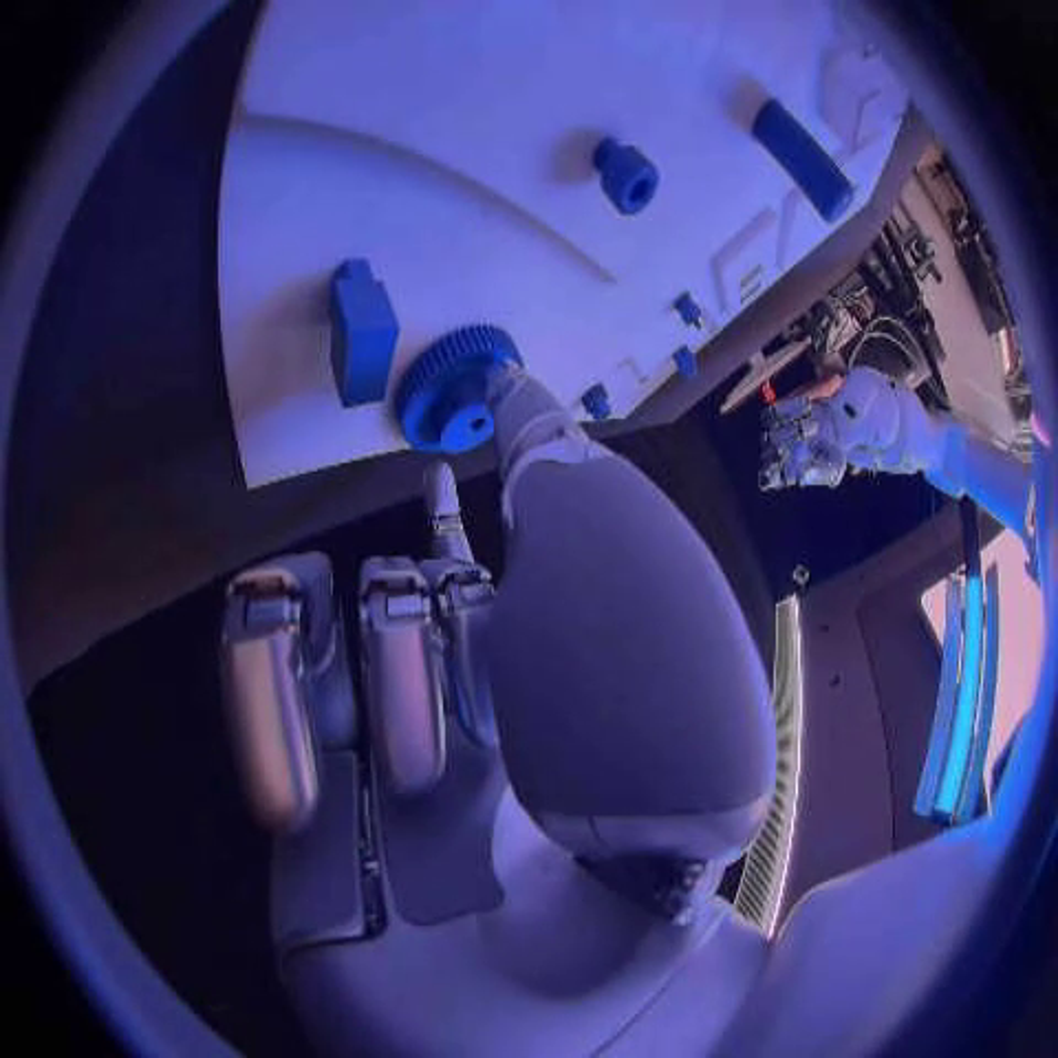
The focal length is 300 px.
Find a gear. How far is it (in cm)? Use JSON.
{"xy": [457, 384], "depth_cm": 11.0}
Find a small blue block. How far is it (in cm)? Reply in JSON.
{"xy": [362, 329], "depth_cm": 5.3}
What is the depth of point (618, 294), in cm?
13.1
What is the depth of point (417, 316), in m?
0.09
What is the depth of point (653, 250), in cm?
10.9
